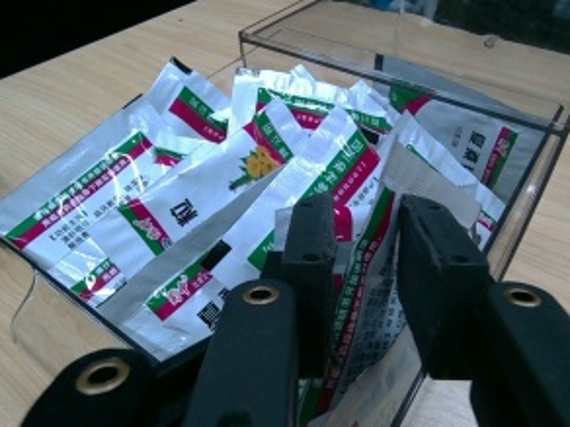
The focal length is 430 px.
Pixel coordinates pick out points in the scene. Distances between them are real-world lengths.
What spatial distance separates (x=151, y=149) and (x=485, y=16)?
0.267 m

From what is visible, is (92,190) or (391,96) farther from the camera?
(391,96)

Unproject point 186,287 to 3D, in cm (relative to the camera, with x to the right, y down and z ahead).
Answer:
(-2.9, 2.2, 13.1)

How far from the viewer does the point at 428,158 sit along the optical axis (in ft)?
0.554

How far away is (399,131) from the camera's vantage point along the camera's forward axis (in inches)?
6.46

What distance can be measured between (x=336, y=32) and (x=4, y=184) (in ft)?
0.840

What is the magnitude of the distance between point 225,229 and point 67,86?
362 mm

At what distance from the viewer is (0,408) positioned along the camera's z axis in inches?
8.06

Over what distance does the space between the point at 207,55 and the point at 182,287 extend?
0.372 m

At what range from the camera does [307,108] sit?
176 millimetres

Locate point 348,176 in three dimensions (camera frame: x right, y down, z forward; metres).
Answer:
(0.021, -0.012, 0.139)

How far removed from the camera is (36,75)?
1.444ft

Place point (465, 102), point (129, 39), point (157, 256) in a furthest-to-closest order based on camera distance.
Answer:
point (129, 39) → point (465, 102) → point (157, 256)

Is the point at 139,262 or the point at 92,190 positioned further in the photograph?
the point at 92,190

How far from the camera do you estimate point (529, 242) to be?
0.790ft

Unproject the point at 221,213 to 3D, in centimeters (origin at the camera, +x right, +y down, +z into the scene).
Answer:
(-1.9, 0.0, 13.3)

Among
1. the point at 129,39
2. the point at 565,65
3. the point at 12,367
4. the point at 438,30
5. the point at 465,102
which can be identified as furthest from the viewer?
the point at 129,39

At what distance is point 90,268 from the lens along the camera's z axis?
0.149m

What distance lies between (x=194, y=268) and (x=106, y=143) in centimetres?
6.8

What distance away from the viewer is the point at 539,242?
0.788 feet

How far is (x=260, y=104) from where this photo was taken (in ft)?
0.569

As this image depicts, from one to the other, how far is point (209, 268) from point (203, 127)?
0.085 meters

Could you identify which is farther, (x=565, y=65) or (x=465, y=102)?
(x=565, y=65)
